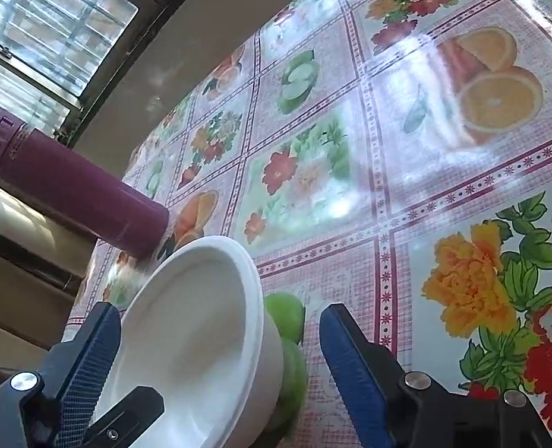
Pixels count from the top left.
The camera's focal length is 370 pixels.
### Would the point at (30, 233) be more than 4 meters from the camera in this shot?
(1) Yes
(2) No
(2) No

### Is the point at (455, 78) or is the point at (22, 304) the farther one from the camera?
(1) the point at (22, 304)
(2) the point at (455, 78)
(1) the point at (22, 304)

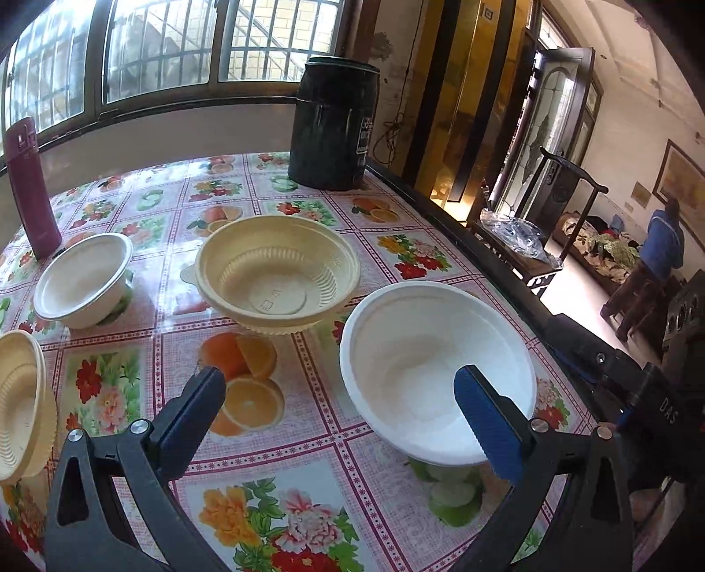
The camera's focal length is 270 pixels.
### Would the point at (273, 335) be more than 0.1 meters from the camera in this shot?
(1) No
(2) Yes
(2) Yes

### Is the point at (166, 368) or is the point at (353, 394) the farther one from the camera?
(1) the point at (353, 394)
(2) the point at (166, 368)
(2) the point at (166, 368)

